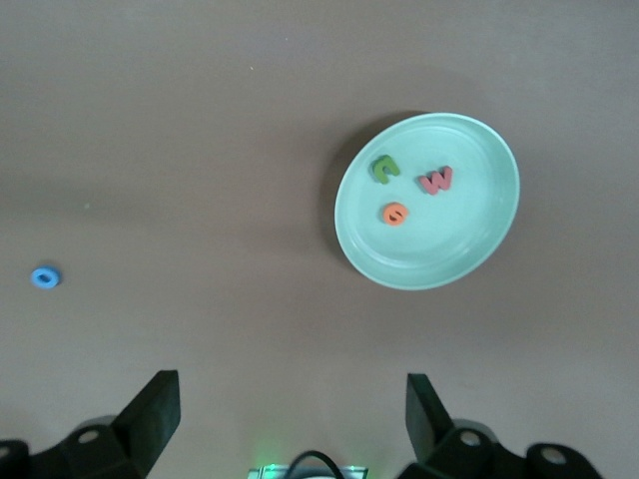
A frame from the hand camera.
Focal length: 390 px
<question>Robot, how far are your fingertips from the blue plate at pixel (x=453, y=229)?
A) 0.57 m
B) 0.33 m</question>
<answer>B</answer>
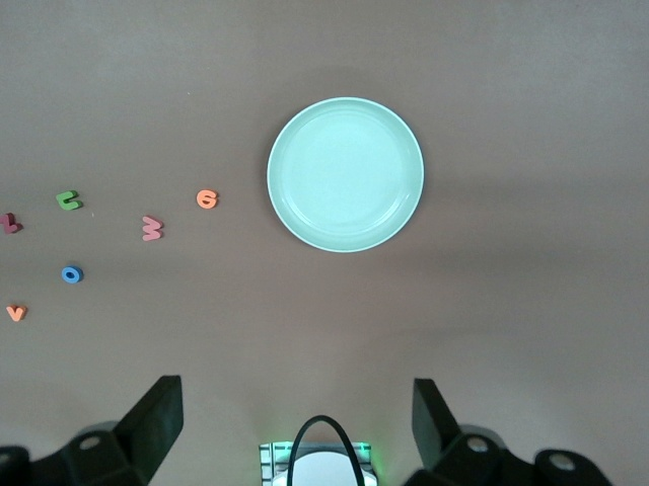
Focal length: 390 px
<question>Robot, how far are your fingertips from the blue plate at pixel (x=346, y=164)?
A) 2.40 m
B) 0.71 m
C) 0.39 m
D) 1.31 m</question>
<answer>C</answer>
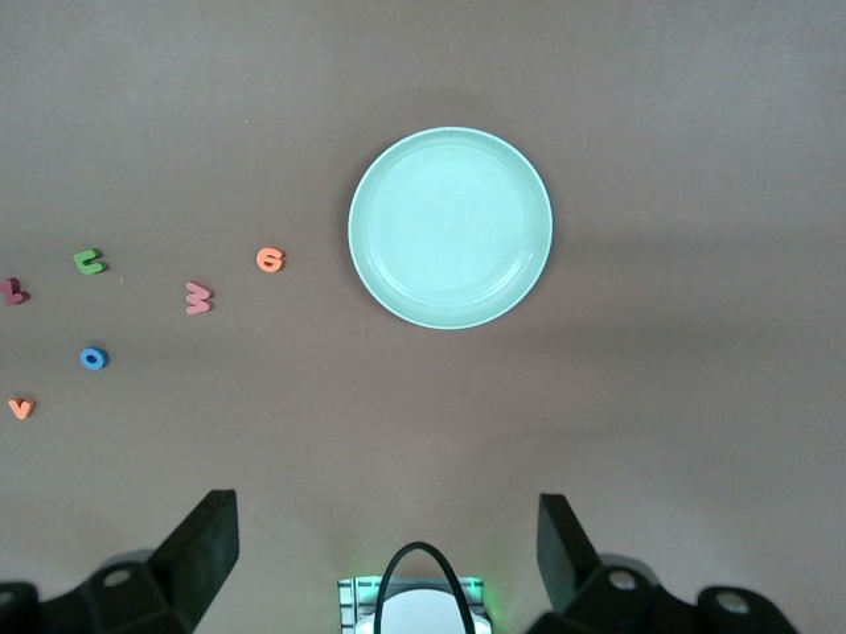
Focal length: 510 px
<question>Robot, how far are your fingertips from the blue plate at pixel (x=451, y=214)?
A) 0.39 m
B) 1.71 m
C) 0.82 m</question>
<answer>A</answer>
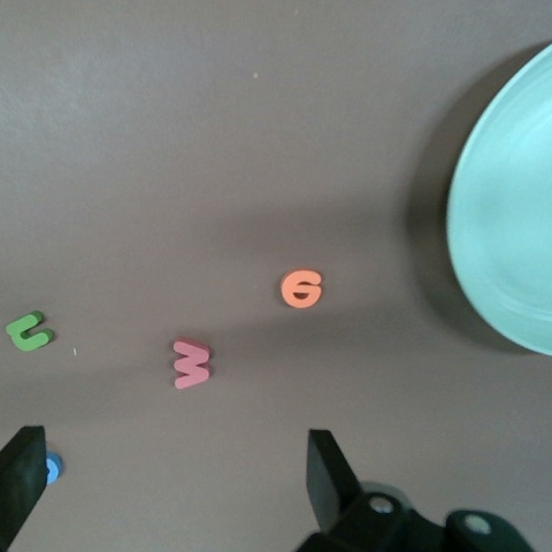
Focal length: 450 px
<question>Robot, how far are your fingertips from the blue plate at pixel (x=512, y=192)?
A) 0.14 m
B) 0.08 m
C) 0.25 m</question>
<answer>C</answer>
